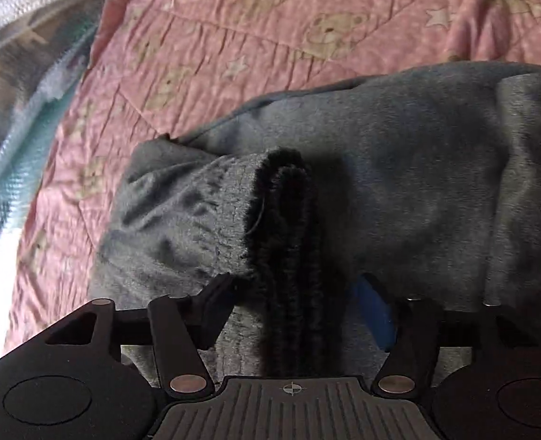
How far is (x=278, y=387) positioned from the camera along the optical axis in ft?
0.199

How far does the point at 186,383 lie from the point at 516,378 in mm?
63

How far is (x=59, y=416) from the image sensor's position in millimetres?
46

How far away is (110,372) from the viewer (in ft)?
0.196

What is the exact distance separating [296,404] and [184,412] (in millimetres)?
19

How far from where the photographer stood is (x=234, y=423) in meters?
0.049

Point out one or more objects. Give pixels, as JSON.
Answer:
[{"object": "grey garment", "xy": [431, 168]}, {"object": "ribbed cuff", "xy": [289, 243]}]

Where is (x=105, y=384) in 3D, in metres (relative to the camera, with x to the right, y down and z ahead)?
(-0.032, 0.031, 0.056)

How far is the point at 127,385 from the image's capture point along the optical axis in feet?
0.187

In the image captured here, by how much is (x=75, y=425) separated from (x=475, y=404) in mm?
69

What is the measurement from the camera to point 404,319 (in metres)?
0.083

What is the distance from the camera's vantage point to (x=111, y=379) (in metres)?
0.057

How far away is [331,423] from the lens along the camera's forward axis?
0.048m

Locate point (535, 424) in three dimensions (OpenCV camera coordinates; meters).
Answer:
(0.045, 0.036, 0.040)

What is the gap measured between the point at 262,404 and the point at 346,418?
14 mm
